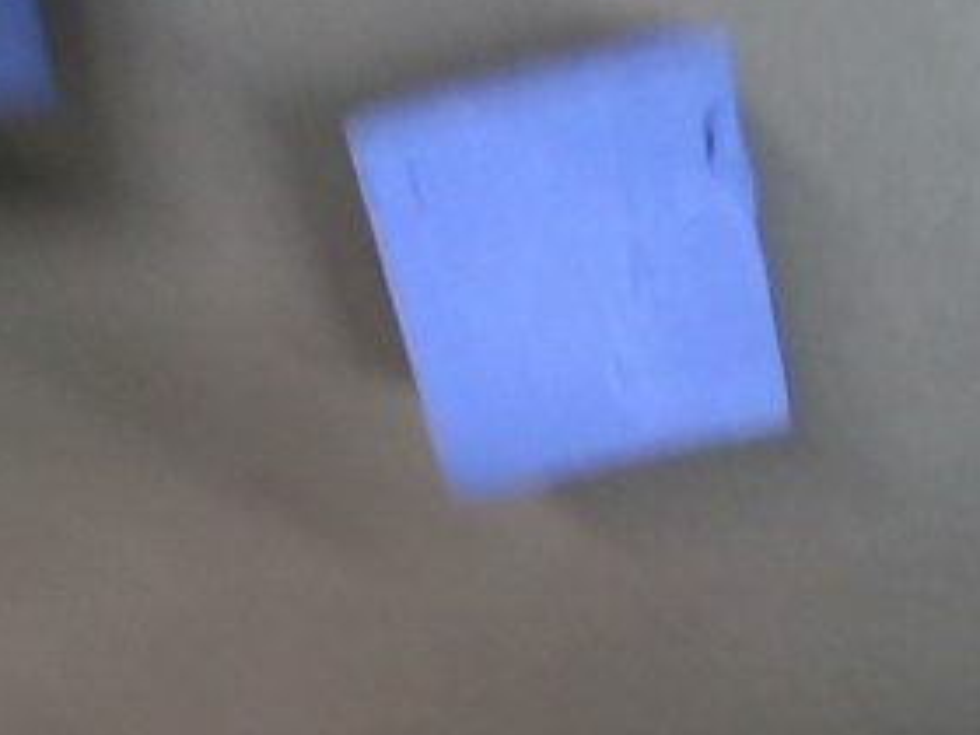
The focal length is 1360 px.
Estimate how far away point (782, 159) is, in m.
0.264
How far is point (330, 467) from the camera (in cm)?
29.0
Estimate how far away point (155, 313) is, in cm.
28.2
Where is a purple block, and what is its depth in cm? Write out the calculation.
Location: (558, 204)
Edge pixels: (532, 68), (622, 464)
Size in pixels = √((622 - 532)² + (464 - 68)²) = 406 px
True size ≈ 6.4 cm
Distance = focal length · true size / size in pixels = 1360 · 6.4 / 406 = 21.4 cm
